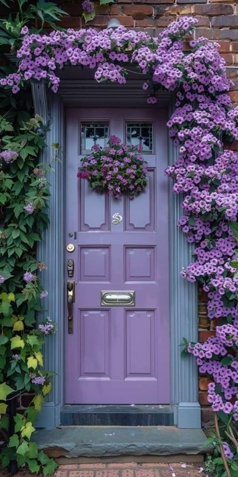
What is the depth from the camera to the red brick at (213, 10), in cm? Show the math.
Edge pixels: (194, 9), (237, 8)
Physical size parallel to the image plane ≈ 31.1 cm
Apparent size = sqrt((237 - 194)^2 + (9 - 8)^2) = 43 px
Focal length ≈ 360 px
Distance = focal length * physical size / apparent size = 360 * 31.1 / 43 = 260.4 cm
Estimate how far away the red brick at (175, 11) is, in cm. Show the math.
Edge pixels: (154, 11), (191, 10)
Physical size parallel to the image plane ≈ 26.1 cm
Apparent size = sqrt((191 - 154)^2 + (11 - 10)^2) = 37 px
Distance = focal length * physical size / apparent size = 360 * 26.1 / 37 = 253.9 cm
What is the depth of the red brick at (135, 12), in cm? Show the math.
Edge pixels: (122, 11), (153, 11)
Physical size parallel to the image plane ≈ 21.5 cm
Apparent size = 153 - 122 = 31 px
Distance = focal length * physical size / apparent size = 360 * 21.5 / 31 = 249.7 cm
